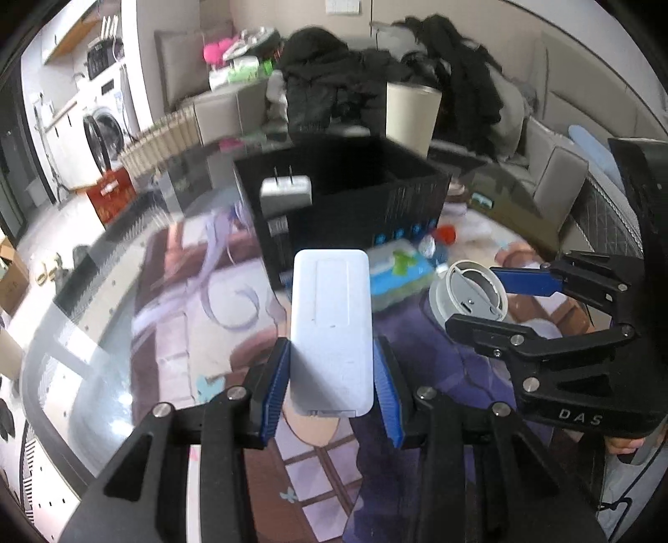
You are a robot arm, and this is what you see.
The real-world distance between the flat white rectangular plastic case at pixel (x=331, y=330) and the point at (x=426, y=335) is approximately ninety-five millimetres.
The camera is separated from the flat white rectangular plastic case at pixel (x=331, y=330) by one hundred twenty millimetres.
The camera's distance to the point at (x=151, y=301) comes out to one hundred ninety-six millimetres.
